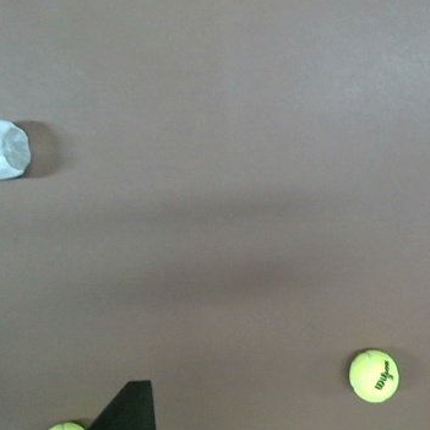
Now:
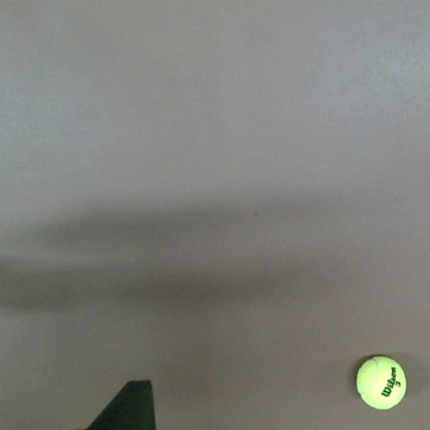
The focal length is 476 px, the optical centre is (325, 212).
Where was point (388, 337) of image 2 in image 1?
[382, 331]
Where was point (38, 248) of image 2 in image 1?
[31, 236]
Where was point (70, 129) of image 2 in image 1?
[66, 117]
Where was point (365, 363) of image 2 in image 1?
[358, 356]
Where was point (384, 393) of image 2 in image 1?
[376, 387]
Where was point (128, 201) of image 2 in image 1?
[123, 191]
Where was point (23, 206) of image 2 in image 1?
[16, 194]
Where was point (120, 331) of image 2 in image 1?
[113, 322]
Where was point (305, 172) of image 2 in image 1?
[304, 166]
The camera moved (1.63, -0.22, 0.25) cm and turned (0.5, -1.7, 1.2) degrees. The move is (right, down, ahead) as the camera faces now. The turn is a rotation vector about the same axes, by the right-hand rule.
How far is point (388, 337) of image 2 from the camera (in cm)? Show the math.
Same point in image 1: (382, 331)
Lens distortion: small
Corrected for the turn = (382, 331) rotated by (-0.5, 1.7, -1.2) degrees = (399, 335)
Disparity in x = 399 − 388 = 11 px
Pixels from centre = 399 − 325 = 74 px
Depth = (focal length × move right − pixels from centre × move ahead) ÷ disparity = (476 × 1.63 − 74 × 0.25) ÷ 11 = (775.88 − 18.5) ÷ 11 = 757.38 ÷ 11 = 68.9 cm
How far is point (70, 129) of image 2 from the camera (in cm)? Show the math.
Same point in image 1: (66, 117)
Lens distortion: small
Corrected for the turn = (66, 117) rotated by (-0.5, 1.7, -1.2) degrees = (83, 128)
Disparity in x = 83 − 70 = 13 px
Pixels from centre = 83 − 325 = -242 px
Depth = (focal length × move right − pixels from centre × move ahead) ÷ disparity = (476 × 1.63 − (-242) × 0.25) ÷ 13 = (775.88 − (-60.5)) ÷ 13 = 836.38 ÷ 13 = 64.3 cm
